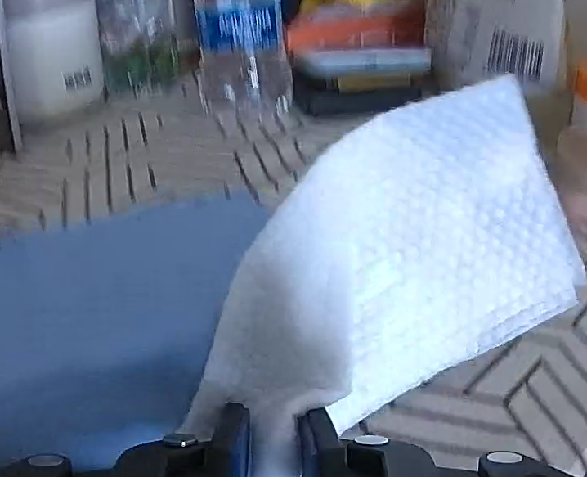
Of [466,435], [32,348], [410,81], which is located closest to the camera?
[32,348]

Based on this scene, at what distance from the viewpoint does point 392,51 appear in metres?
0.410

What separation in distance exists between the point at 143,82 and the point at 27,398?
0.353 m

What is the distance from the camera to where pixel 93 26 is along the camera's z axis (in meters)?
0.393

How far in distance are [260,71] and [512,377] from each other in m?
0.266

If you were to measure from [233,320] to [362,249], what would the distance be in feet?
0.111

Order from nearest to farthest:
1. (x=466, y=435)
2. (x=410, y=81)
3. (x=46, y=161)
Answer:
1. (x=466, y=435)
2. (x=46, y=161)
3. (x=410, y=81)

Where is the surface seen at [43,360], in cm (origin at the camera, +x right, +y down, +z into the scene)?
(-5.9, 2.8, 13.4)

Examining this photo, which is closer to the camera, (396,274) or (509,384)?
(396,274)

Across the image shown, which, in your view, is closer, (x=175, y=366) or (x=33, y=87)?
(x=175, y=366)

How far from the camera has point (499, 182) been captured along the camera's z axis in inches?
5.85

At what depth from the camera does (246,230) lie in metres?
0.188

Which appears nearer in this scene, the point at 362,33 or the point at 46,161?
the point at 46,161

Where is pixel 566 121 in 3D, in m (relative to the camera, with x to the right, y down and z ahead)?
(0.183, -0.080, 0.374)

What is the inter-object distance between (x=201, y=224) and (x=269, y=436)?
0.081m

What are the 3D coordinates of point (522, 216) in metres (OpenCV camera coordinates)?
(0.059, -0.006, 0.151)

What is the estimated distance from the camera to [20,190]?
317mm

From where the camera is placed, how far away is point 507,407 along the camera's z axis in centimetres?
18.7

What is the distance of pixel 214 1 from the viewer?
0.359 meters

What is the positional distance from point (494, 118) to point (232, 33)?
26.2 cm

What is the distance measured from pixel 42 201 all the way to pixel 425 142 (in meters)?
0.232

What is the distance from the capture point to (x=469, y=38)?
0.391m

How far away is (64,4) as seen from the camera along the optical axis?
0.359 m
